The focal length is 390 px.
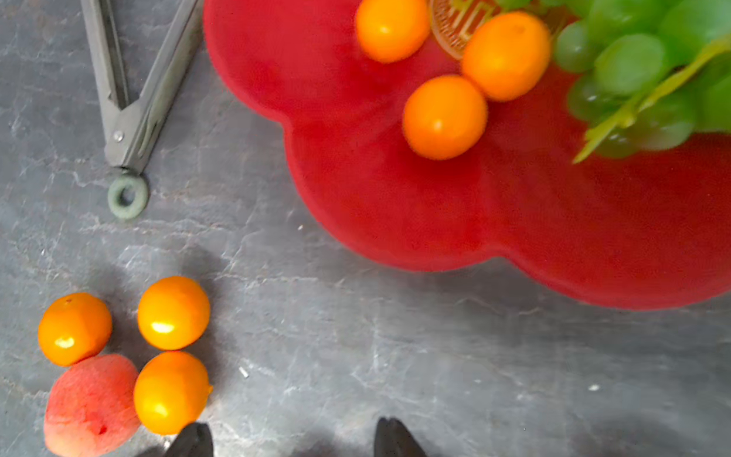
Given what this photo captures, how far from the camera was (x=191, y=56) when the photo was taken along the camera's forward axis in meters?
0.199

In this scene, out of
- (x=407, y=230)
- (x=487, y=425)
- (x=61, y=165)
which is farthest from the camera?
(x=61, y=165)

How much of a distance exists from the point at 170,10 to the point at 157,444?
0.735ft

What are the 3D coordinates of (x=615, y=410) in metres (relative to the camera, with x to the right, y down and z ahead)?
(0.097, 0.068, 0.183)

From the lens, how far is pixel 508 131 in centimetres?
19.2

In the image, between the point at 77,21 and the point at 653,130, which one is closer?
the point at 653,130

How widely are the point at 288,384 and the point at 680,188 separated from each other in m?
0.169

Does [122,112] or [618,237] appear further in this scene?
[122,112]

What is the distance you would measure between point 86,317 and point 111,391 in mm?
36

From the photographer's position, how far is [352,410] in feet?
0.608

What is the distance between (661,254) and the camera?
14.8 cm

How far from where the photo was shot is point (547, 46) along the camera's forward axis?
168mm

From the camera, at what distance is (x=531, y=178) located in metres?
0.181

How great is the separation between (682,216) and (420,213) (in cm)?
8.4

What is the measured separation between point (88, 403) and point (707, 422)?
0.251m

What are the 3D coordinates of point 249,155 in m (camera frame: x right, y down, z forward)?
(-0.062, -0.036, 0.200)

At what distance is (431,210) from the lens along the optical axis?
0.528ft

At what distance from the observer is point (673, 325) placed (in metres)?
0.185

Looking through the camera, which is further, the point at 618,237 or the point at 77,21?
the point at 77,21

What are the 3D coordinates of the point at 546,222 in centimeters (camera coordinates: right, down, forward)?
(6.4, -0.3, 16.1)

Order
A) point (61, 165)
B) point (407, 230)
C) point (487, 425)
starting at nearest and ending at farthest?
point (407, 230)
point (487, 425)
point (61, 165)

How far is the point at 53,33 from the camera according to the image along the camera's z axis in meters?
0.214

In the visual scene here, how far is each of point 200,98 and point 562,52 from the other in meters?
0.171
